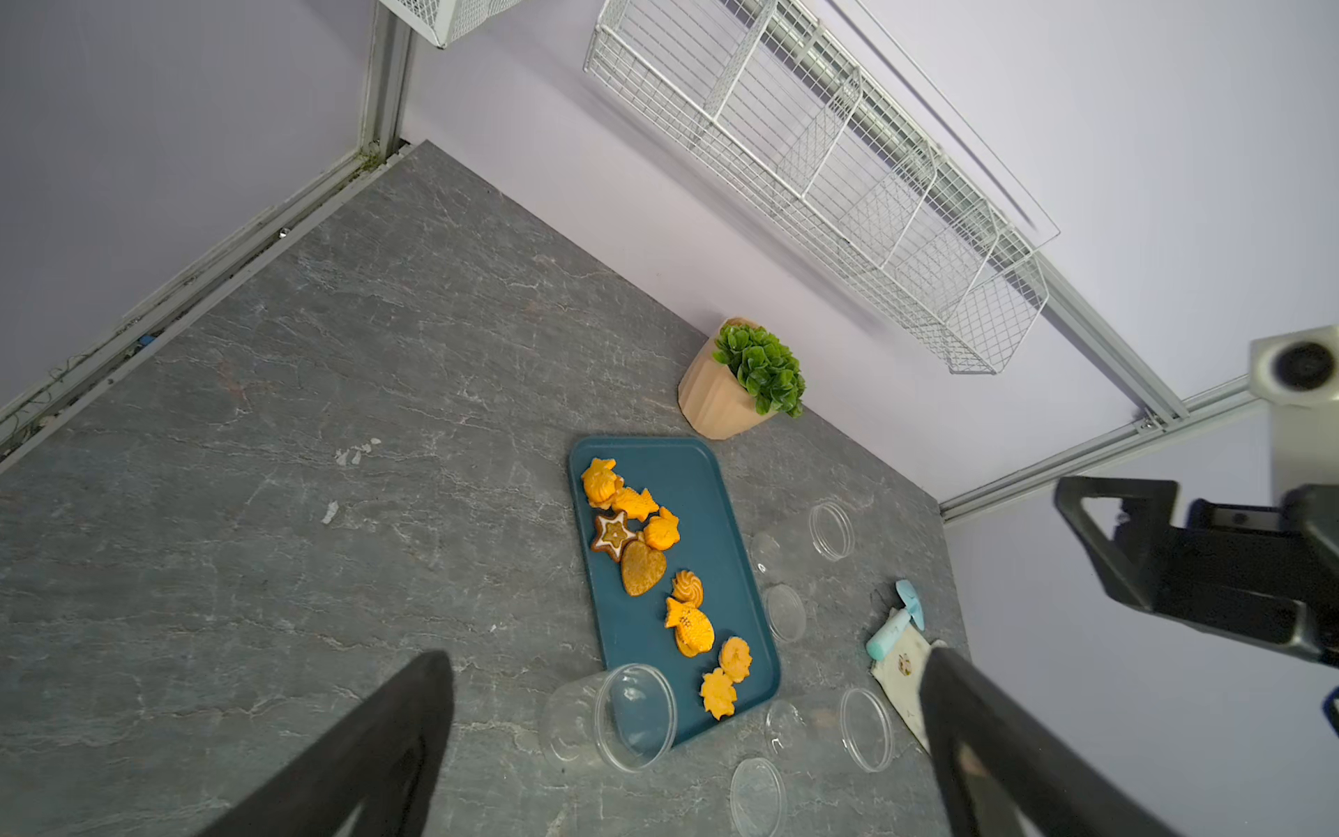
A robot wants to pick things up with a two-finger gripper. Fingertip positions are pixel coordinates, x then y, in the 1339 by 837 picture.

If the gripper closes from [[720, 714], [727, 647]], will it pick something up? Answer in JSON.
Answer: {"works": false, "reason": "too_narrow"}

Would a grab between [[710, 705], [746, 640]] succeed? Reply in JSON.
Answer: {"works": false, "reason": "finger_hits_object"}

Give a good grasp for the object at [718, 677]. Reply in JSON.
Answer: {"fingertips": [[704, 658], [744, 700]]}

